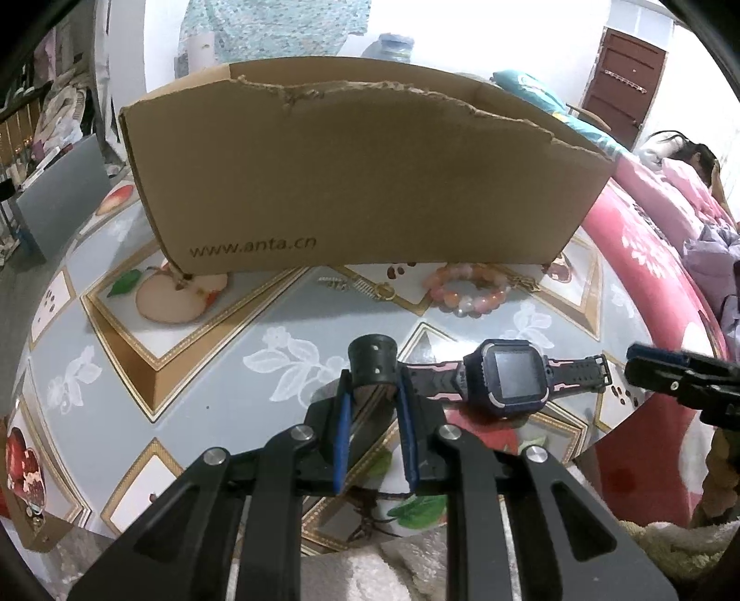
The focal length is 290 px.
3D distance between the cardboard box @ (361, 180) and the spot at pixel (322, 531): 6 in.
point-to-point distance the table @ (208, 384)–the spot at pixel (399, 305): 4 in.
